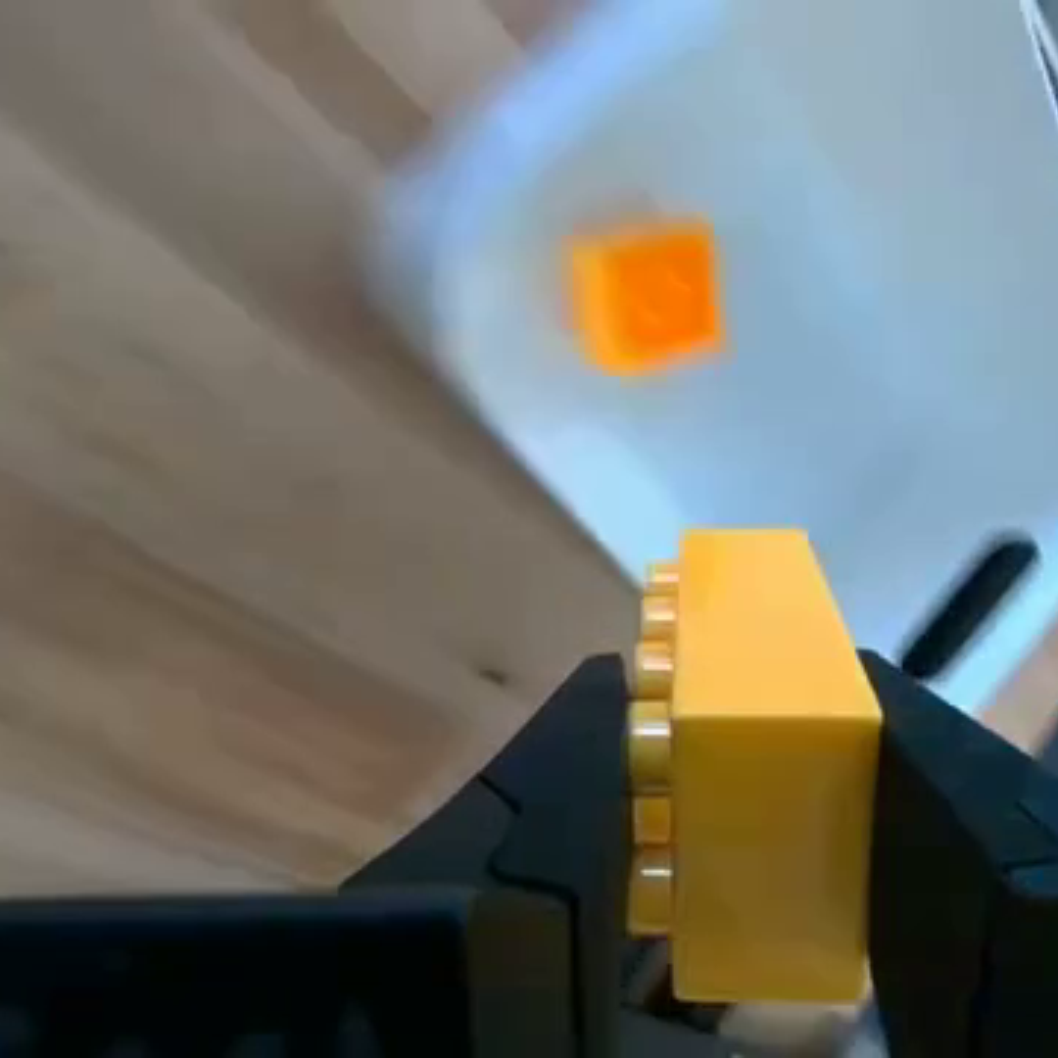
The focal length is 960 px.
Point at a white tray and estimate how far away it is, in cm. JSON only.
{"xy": [918, 415], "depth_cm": 32.5}
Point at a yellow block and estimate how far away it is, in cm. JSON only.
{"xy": [774, 700], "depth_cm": 8.7}
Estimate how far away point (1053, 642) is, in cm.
43.4
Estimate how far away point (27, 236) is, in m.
0.19
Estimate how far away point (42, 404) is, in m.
0.20
